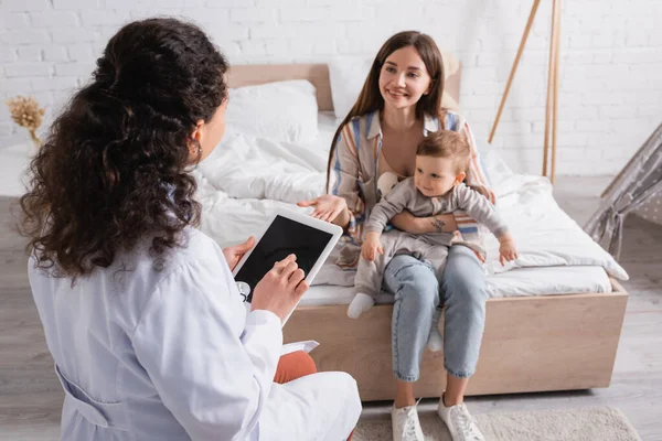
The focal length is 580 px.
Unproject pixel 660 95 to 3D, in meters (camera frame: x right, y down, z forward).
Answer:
(1.73, -0.66, 3.05)

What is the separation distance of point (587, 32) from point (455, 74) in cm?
69

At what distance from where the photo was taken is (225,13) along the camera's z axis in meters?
2.78

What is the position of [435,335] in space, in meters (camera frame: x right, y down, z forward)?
(0.27, 0.29, 1.48)

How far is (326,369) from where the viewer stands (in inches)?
63.1

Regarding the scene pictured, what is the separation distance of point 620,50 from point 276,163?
1.93 meters

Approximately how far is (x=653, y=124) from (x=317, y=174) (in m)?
2.08

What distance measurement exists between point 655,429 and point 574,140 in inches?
75.3

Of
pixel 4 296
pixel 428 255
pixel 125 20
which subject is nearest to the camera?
pixel 428 255

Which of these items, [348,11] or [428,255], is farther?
[348,11]

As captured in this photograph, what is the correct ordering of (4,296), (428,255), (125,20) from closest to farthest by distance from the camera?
(428,255) < (4,296) < (125,20)

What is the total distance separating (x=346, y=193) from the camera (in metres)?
1.64

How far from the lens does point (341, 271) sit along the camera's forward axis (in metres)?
1.62

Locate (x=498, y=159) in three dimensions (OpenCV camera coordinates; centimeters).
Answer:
(67, -25, 234)

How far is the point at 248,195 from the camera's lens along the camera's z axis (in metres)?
1.98

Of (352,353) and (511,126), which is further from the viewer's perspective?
(511,126)

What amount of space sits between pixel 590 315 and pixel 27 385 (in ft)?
5.33

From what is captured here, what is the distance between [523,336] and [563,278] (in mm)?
190

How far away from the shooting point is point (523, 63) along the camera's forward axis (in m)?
2.96

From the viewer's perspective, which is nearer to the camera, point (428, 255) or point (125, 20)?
point (428, 255)

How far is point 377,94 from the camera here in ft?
5.36

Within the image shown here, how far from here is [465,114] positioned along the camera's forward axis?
9.95ft

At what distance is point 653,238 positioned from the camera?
252 centimetres
